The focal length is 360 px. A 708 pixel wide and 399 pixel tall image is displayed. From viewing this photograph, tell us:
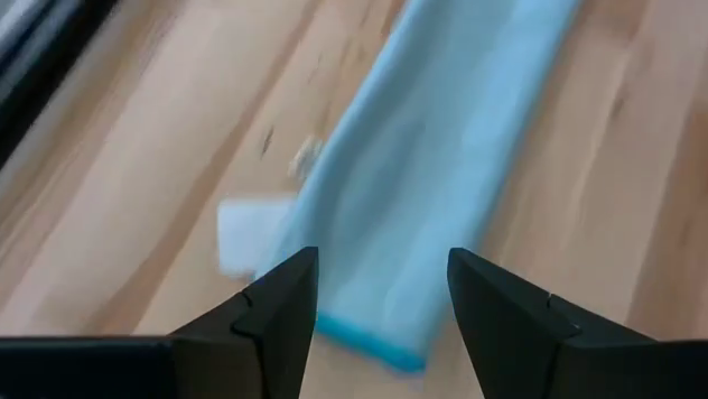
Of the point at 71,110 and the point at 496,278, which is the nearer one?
the point at 496,278

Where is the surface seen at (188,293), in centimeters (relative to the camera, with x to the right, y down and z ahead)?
(-7.8, 4.4, 17.0)

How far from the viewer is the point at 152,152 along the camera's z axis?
0.180 meters

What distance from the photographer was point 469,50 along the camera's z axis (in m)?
0.204

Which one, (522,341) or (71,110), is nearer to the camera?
(522,341)

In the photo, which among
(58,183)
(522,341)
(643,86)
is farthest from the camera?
(643,86)

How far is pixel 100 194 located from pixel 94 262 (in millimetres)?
33

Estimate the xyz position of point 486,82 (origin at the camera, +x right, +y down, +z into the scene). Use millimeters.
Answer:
(74, -65, 201)

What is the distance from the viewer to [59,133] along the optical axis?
0.583ft

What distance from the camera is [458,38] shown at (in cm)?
20.4

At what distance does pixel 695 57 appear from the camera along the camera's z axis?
216mm

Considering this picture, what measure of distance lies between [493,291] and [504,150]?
0.438 feet

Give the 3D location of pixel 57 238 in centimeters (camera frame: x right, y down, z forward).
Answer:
(-13.9, 1.8, 16.9)

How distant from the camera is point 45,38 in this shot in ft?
0.564

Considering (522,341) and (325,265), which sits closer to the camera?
(522,341)

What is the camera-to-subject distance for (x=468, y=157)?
7.54 inches

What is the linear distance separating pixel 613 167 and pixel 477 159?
7.9 centimetres

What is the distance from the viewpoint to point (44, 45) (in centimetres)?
17.2

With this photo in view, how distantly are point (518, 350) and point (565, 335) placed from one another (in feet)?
0.041

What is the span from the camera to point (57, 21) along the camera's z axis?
0.572ft

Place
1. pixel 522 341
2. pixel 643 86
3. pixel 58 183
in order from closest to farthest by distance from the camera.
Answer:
1. pixel 522 341
2. pixel 58 183
3. pixel 643 86

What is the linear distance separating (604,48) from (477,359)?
21.4cm

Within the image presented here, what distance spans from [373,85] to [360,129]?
2.4cm
